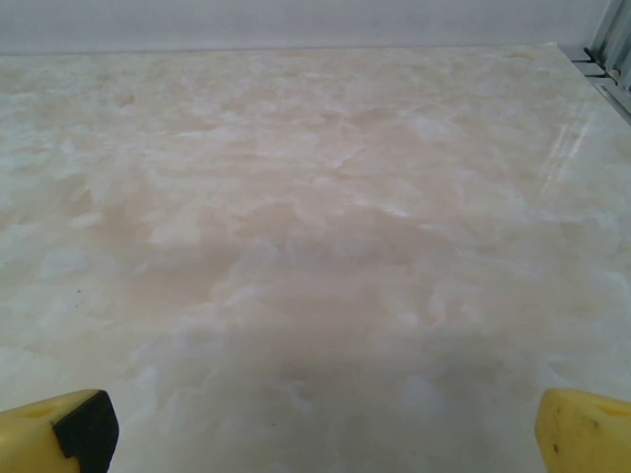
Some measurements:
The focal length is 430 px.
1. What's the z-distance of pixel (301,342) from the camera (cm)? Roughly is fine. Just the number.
19
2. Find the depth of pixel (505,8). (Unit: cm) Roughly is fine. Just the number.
41
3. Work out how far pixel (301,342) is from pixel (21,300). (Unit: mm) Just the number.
138
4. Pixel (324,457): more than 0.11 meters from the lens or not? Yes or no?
yes
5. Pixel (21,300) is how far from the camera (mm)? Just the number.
209
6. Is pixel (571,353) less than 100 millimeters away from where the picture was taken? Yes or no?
no
